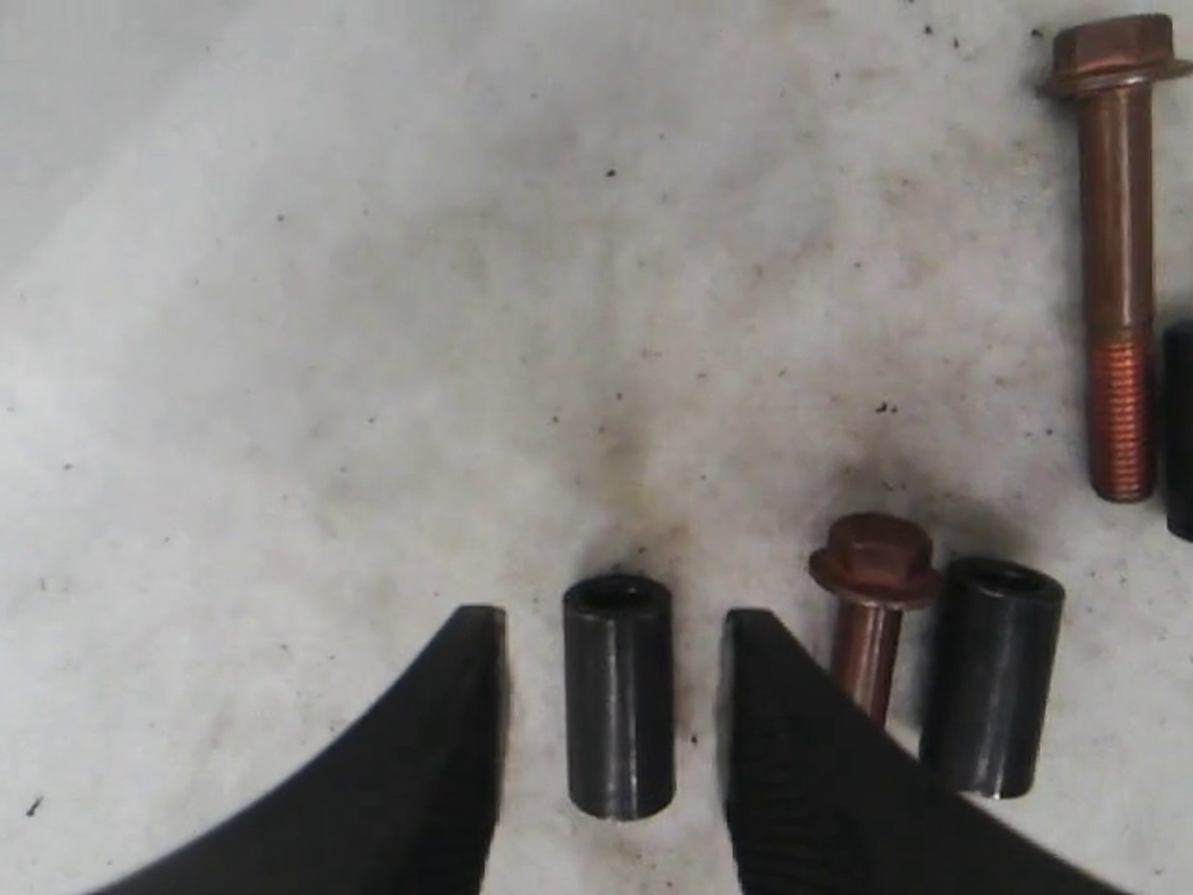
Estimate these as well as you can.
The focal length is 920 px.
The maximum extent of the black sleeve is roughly 4 cm.
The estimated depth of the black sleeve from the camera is 14 cm.
